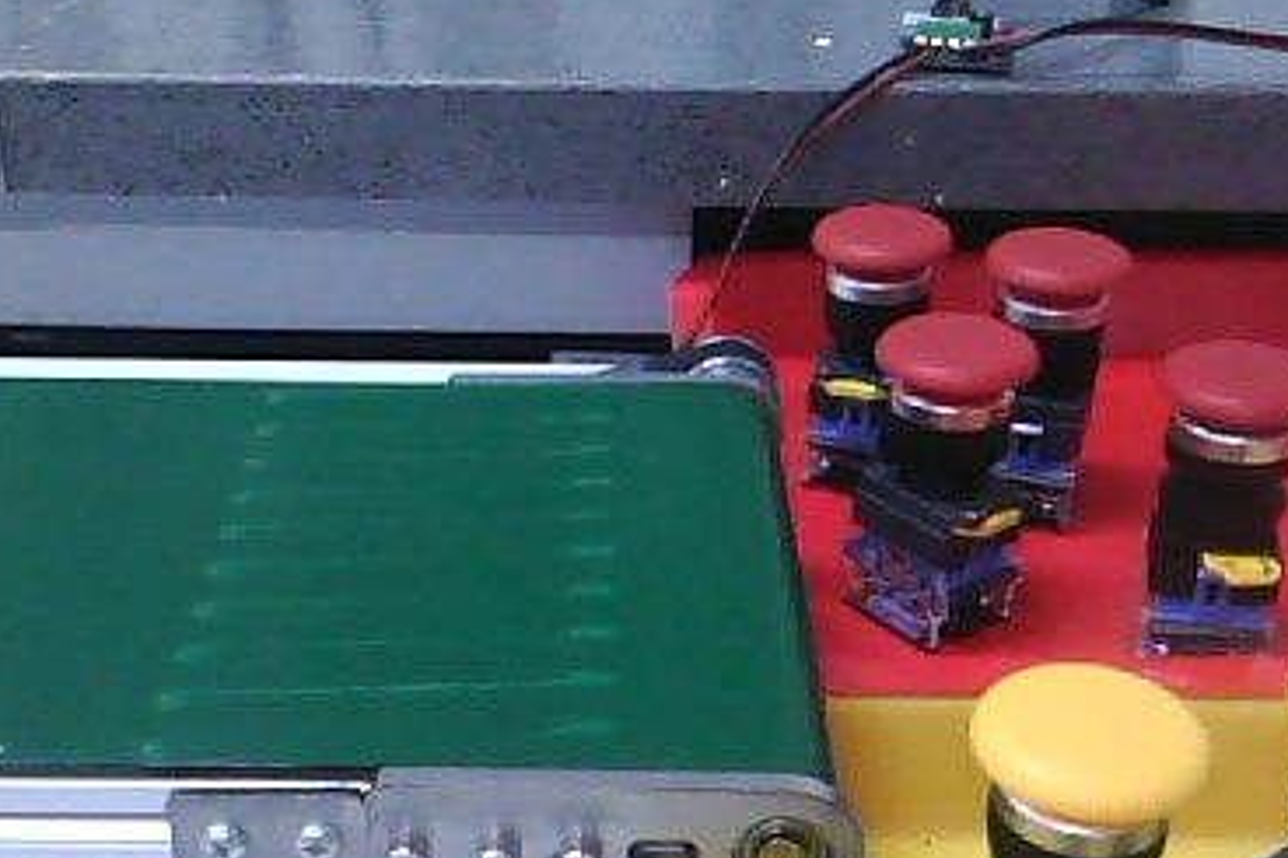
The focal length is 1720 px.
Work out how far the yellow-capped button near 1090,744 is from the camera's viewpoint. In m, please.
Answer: Approx. 0.280 metres.
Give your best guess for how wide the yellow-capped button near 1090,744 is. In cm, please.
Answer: Approx. 3.6 centimetres.
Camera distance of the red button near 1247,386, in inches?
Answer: Approx. 15.5 inches.
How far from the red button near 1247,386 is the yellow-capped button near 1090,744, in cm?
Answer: Approx. 15.1 centimetres.
